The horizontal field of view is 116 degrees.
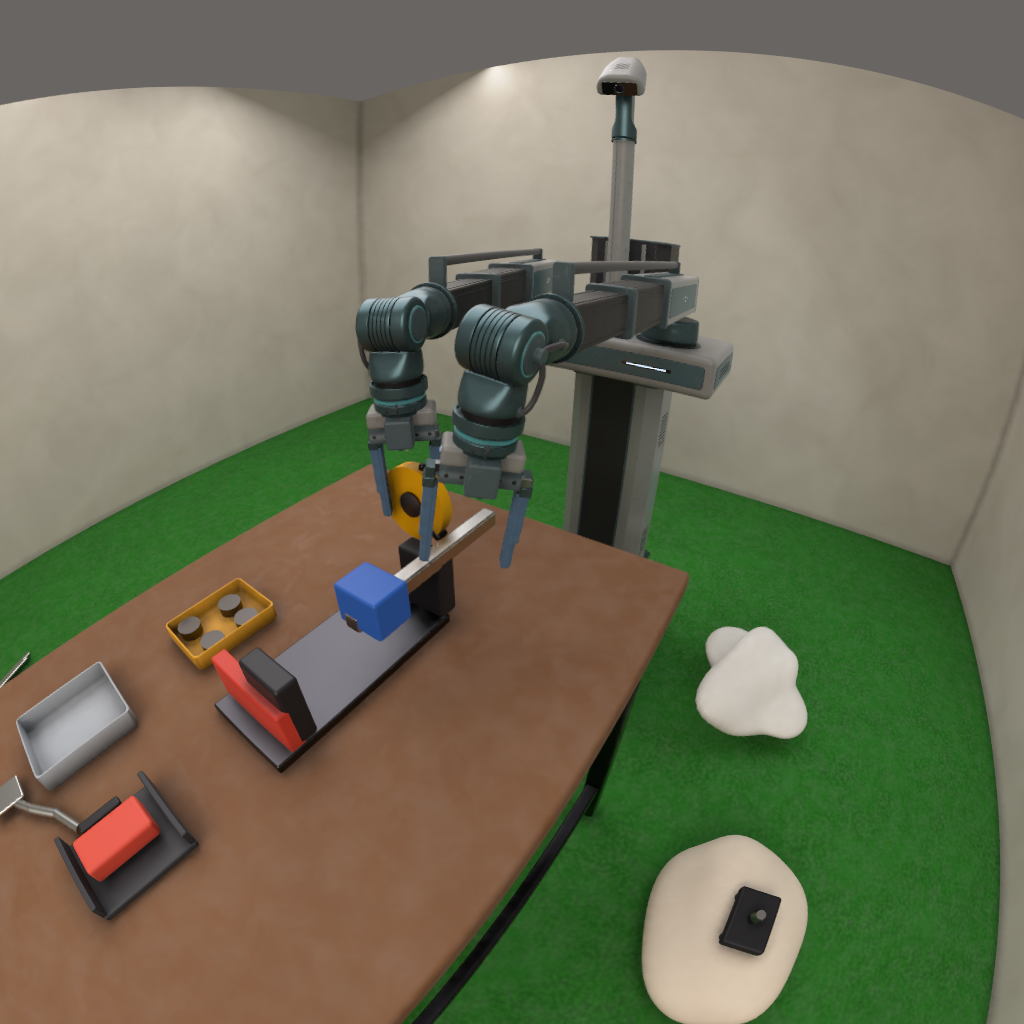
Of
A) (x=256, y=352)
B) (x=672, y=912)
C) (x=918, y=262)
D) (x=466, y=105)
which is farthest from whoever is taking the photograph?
(x=256, y=352)

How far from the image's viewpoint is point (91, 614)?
161.5cm

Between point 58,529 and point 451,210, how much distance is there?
9.991ft

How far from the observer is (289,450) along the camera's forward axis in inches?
119.23

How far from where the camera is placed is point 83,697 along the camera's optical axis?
464mm

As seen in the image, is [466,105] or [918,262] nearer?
[918,262]

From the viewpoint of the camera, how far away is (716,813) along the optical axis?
1.112 metres

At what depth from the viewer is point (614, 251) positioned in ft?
3.513

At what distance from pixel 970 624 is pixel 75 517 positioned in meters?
4.649

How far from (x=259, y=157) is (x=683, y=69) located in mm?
2499

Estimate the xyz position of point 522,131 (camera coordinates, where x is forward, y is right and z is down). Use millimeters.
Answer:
(2320, 60, -2185)

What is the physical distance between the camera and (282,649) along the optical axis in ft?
1.946

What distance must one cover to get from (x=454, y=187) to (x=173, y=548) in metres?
2.646

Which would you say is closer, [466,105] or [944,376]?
[944,376]

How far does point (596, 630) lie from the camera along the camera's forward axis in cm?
64.8

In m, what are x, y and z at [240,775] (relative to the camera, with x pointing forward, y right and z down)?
(0.429, -0.287, 0.279)

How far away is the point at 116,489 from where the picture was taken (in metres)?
2.292

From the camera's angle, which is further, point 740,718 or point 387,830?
point 740,718

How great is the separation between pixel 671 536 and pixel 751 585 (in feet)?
1.512

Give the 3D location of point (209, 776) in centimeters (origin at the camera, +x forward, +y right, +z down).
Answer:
(42.0, -32.4, 28.3)

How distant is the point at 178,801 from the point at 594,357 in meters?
1.068

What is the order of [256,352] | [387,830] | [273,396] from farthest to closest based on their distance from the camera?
[273,396], [256,352], [387,830]

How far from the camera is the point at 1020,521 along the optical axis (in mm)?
1369
